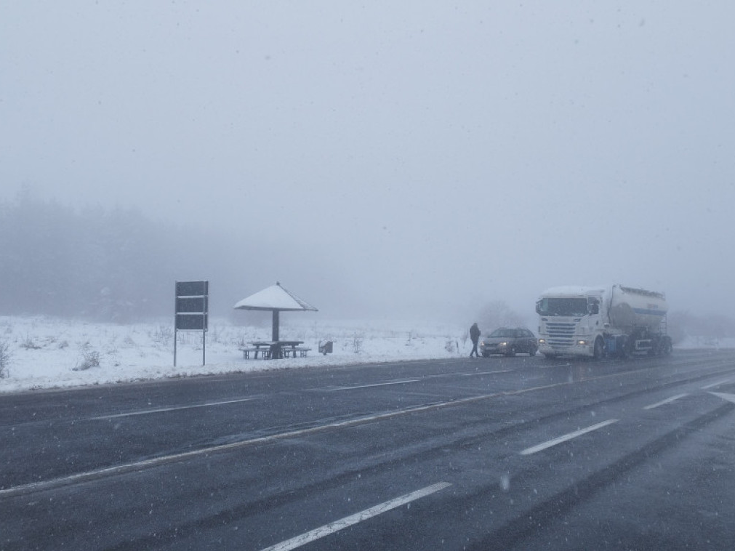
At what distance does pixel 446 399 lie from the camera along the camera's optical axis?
13.0 meters

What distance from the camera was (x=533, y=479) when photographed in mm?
6455

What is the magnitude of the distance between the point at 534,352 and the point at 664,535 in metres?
31.0

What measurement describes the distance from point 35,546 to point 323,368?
18049mm

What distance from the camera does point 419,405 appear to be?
1193 cm

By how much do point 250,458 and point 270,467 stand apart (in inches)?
21.8

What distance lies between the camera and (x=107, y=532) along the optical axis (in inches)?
185

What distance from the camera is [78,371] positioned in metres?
18.9

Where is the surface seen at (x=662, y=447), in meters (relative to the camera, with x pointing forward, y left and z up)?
(8.35, -4.01, -2.34)

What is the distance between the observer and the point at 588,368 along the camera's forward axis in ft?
79.4

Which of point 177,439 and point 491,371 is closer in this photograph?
point 177,439

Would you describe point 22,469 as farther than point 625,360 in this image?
No

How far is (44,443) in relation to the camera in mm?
8072

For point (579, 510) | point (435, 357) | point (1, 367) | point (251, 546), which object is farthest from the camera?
point (435, 357)

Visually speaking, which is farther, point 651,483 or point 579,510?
point 651,483

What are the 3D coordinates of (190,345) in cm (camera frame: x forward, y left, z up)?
(3158, 912, -362)

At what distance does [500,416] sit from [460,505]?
547 centimetres

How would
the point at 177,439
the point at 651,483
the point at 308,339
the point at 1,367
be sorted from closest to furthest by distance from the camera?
the point at 651,483 < the point at 177,439 < the point at 1,367 < the point at 308,339

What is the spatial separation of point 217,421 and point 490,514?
18.9ft

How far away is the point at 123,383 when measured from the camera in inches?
654

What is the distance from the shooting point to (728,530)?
5.04 metres

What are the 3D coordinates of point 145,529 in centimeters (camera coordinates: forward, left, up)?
(476, 172, -197)

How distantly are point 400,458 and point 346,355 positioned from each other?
20797mm
